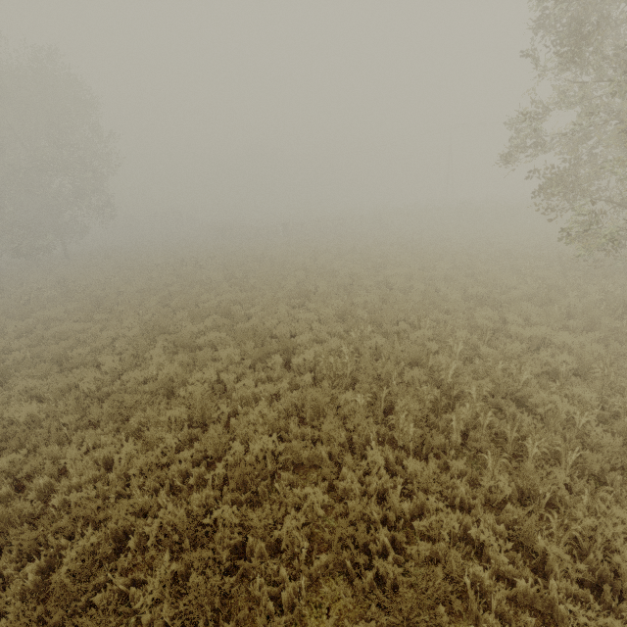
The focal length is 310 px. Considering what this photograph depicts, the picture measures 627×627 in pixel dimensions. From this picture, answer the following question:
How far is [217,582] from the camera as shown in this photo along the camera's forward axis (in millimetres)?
3695

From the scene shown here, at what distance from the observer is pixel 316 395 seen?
6.61 metres

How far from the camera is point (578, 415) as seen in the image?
5.56m

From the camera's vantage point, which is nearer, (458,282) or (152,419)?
(152,419)

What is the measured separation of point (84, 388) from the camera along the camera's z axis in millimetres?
7902

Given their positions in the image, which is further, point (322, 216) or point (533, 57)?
point (322, 216)

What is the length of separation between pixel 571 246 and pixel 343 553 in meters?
20.6

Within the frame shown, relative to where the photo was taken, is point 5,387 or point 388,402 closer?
point 388,402

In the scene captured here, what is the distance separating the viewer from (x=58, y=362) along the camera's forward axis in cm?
1024

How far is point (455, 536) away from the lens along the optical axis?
4.26 metres

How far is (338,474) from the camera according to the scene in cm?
549

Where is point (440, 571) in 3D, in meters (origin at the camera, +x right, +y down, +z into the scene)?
(1.47, 3.00, 3.64)

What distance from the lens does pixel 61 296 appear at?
17.7m

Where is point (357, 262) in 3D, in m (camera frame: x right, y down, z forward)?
(2.60, -3.07, 18.72)

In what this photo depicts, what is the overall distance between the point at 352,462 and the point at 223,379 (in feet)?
13.4

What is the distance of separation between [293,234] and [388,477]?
30.6 meters

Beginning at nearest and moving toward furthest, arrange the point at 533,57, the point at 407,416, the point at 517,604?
the point at 517,604 < the point at 407,416 < the point at 533,57

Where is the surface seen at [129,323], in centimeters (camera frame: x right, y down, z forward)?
(-725, 41, 1237)

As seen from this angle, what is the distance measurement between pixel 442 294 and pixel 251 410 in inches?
366

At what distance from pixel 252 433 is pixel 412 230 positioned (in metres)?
26.6

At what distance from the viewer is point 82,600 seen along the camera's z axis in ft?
12.6

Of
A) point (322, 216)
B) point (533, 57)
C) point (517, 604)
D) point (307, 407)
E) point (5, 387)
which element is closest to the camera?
point (517, 604)

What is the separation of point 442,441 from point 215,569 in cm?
406
